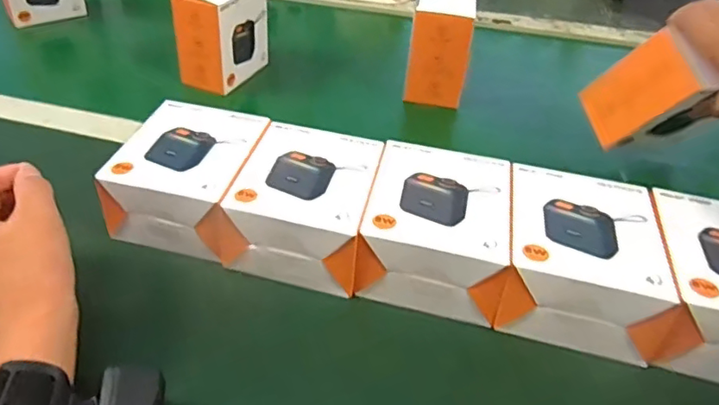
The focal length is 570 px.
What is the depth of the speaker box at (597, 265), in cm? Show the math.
Edge pixels: (493, 327), (695, 327)
Actual span ~ 14.4 cm
Apparent span = 695 - 493 = 202 px
Depth = focal length * actual span / apparent span = 570 * 14.4 / 202 = 40.6 cm
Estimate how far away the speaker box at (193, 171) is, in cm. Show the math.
Edge pixels: (111, 237), (270, 121)
Actual span ~ 16.1 cm
Apparent span = sqrt((270 - 111)**2 + (237 - 121)**2) = 197 px
Depth = focal length * actual span / apparent span = 570 * 16.1 / 197 = 46.6 cm
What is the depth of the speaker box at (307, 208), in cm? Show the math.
Edge pixels: (313, 129), (280, 282)
Actual span ~ 12.2 cm
Apparent span = sqrt((313 - 280)**2 + (282 - 129)**2) = 157 px
Depth = focal length * actual span / apparent span = 570 * 12.2 / 157 = 44.3 cm
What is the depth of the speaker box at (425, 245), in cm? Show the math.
Edge pixels: (456, 151), (420, 311)
Actual span ~ 12.3 cm
Apparent span = sqrt((456 - 420)**2 + (311 - 151)**2) = 164 px
Depth = focal length * actual span / apparent span = 570 * 12.3 / 164 = 42.8 cm
